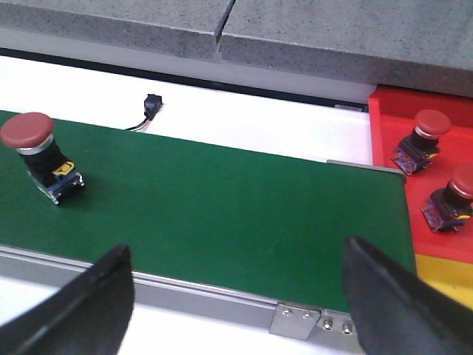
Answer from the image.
Align with the red button at (26, 129): left or right? Reply in plain English. -> Left, as far as I can tell.
From the fingertips, how far forward (along the gripper axis) is the red button at (26, 129)? Reply in plain English. -> 16.3cm ahead.
Do you know how far the fingertips are from the green conveyor belt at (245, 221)? Reply in plain English. -> 20.2cm, roughly.
how far is the red button at (26, 129) off the gripper line vertically in the hand cam
Reply in plain English. -> You need 0.3cm up.
